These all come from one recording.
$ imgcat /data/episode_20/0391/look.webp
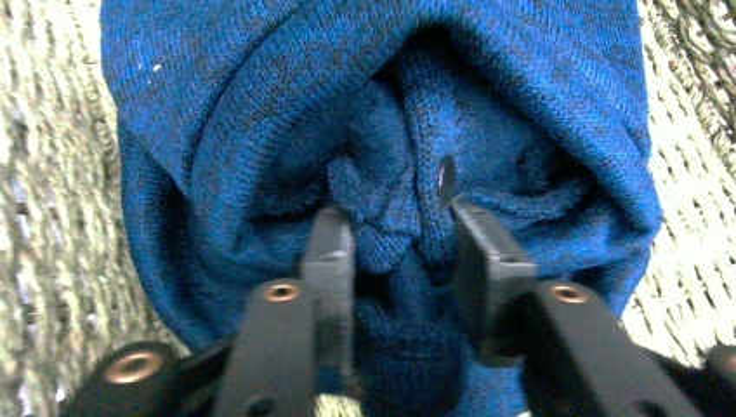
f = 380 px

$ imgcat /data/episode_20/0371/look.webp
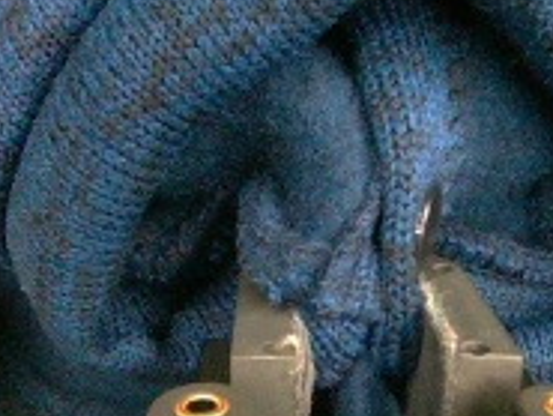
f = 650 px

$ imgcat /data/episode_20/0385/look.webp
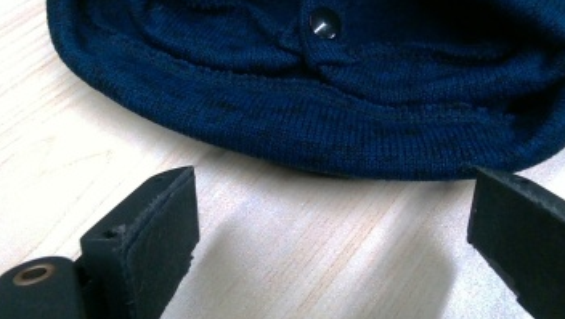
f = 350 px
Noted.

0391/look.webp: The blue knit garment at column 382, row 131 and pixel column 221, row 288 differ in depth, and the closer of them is the blue knit garment at column 382, row 131.
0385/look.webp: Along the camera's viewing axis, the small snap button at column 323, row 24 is 12.7 cm out.
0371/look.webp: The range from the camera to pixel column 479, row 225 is 9.8 cm.
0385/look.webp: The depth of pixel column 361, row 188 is 12.6 cm.
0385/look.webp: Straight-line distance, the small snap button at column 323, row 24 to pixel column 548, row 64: 7.5 cm.
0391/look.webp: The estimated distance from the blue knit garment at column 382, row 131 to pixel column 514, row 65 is 3.3 cm.
